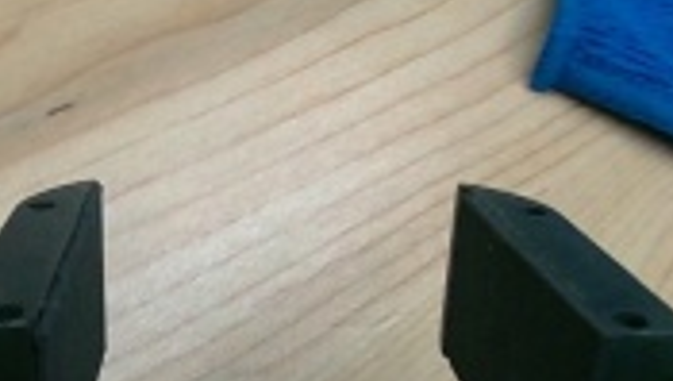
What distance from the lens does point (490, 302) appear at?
0.306ft

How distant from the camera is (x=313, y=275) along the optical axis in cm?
14.1

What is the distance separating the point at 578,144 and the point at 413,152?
3.5 centimetres

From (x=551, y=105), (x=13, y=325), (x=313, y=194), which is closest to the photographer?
(x=13, y=325)

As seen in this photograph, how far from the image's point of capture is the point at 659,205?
16.9cm

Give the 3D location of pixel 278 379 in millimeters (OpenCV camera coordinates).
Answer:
(-9, 29, 129)

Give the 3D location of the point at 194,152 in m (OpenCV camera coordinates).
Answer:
(-0.026, -0.007, 0.149)

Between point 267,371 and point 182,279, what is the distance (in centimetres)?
2.0

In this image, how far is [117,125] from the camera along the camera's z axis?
0.148m

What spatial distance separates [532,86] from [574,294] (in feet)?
0.347

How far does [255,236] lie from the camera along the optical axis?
142 mm

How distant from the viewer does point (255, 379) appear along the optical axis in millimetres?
127

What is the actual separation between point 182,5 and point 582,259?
11.0cm

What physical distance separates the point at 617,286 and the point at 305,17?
109mm

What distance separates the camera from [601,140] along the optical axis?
0.578 feet

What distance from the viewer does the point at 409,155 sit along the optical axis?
0.161 metres

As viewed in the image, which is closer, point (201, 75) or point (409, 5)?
point (201, 75)

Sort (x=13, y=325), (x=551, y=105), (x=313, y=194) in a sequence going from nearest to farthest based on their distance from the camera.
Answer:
1. (x=13, y=325)
2. (x=313, y=194)
3. (x=551, y=105)

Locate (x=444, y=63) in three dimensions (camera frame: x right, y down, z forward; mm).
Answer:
(21, -26, 178)

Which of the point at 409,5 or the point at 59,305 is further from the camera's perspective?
the point at 409,5

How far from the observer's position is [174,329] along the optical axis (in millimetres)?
129

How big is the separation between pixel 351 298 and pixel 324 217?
0.052ft
